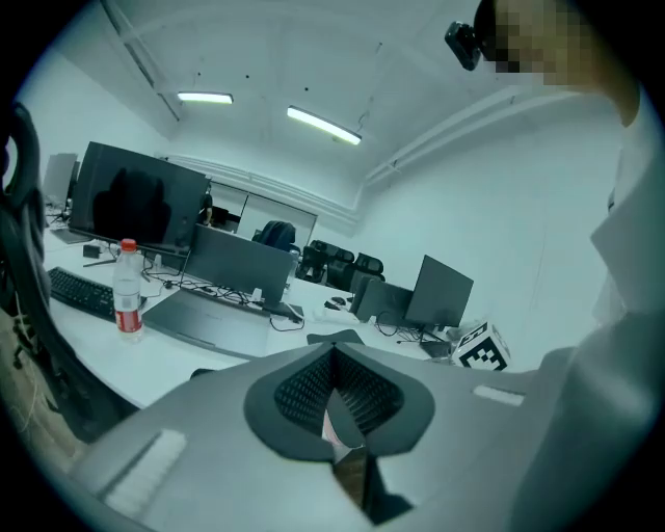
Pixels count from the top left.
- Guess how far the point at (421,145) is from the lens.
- approx. 174.3 centimeters
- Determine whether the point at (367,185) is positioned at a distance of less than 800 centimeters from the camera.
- yes
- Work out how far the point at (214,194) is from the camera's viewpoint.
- approx. 307.5 centimeters
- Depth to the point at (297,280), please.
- approx. 127.7 centimeters
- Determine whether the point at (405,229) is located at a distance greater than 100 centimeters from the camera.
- yes
